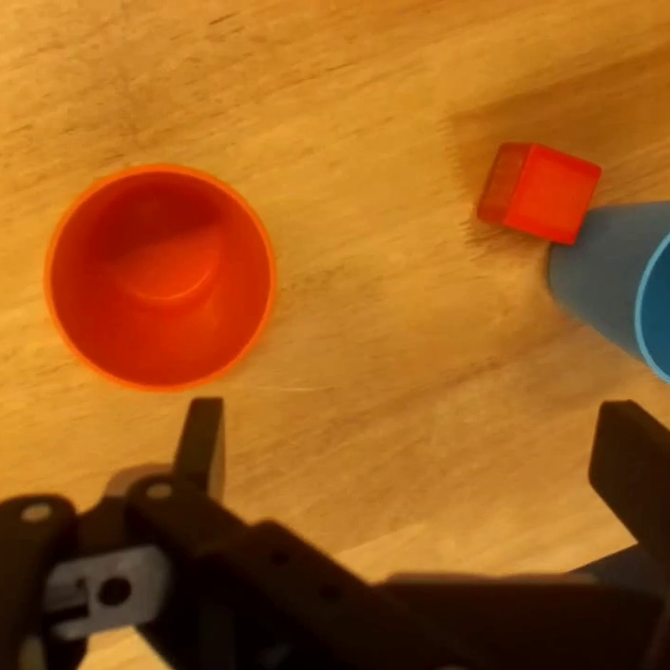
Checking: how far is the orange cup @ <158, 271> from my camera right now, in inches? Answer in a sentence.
In this image, the depth of the orange cup @ <158, 271> is roughly 12.5in.

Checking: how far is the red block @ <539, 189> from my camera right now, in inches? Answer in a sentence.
In this image, the depth of the red block @ <539, 189> is roughly 12.1in.

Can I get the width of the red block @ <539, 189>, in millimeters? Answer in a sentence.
For the red block @ <539, 189>, the width is 46mm.

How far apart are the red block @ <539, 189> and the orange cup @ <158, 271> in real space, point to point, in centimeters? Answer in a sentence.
The red block @ <539, 189> and the orange cup @ <158, 271> sit about 17.5cm from each other.

